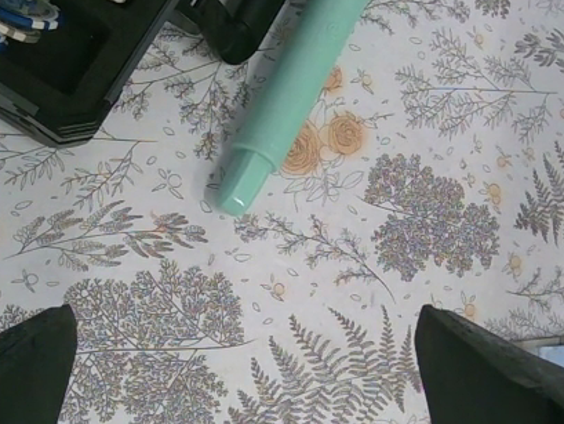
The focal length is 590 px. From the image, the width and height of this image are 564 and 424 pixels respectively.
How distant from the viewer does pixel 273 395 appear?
14.46 inches

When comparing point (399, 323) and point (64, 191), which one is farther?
point (399, 323)

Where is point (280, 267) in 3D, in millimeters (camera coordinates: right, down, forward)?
(-1, 35, 377)

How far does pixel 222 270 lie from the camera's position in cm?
35.9

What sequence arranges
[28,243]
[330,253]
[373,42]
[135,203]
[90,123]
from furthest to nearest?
[373,42] → [330,253] → [135,203] → [28,243] → [90,123]

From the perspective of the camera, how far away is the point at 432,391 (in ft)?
0.452

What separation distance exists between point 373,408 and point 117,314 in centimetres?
18.8

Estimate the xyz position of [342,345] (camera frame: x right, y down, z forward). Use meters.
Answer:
(0.040, 0.089, 0.394)

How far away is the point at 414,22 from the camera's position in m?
0.445

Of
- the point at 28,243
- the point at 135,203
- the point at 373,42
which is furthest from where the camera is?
the point at 373,42

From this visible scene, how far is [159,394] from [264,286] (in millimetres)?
91

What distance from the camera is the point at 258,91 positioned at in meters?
0.379

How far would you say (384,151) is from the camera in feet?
1.386

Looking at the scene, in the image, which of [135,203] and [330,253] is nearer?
[135,203]

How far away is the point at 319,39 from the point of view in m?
0.366

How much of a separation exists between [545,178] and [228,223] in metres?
0.286

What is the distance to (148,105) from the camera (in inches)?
13.61

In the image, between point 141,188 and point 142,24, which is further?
point 141,188

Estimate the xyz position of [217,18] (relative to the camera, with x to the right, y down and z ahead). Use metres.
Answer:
(-0.036, -0.105, 0.328)

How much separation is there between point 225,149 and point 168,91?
1.88 inches

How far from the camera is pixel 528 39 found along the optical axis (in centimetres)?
50.1

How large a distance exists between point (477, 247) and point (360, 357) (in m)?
0.132

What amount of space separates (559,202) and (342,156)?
0.216 m
